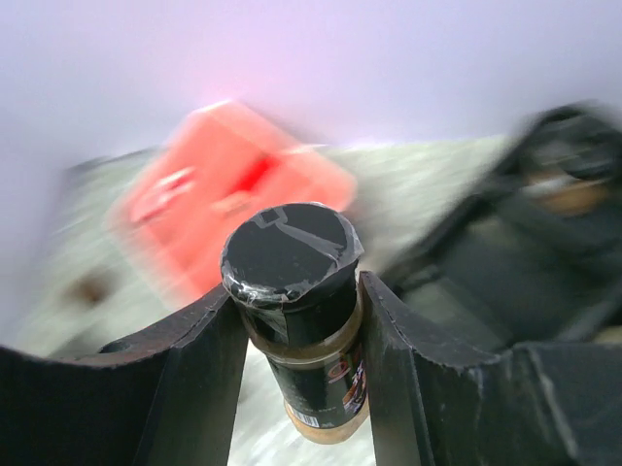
From this vantage point, how far off is the surface at (4, 199)?
69.5 centimeters or so.
The surface at (385, 248) is how far from the camera?
49.9 centimeters from the camera.
How far is the surface at (411, 224) from me, looking through this camera?
The camera is 49.7 centimeters from the surface at (411, 224).
Checking: how far is the surface at (516, 58) from my camera right now?
The depth is 39.3 centimeters.
depth of the surface at (50, 329)
About 69.2 centimeters from the camera.
depth from camera for the surface at (482, 190)
I'd say 43.4 centimeters.
Give an estimate of the distance between the surface at (553, 137) and the surface at (411, 224).
Best guess: 18.8 centimeters.
Determine whether the surface at (553, 137) is positioned at a distance of less than 50 centimeters from the camera. (yes/no)
yes
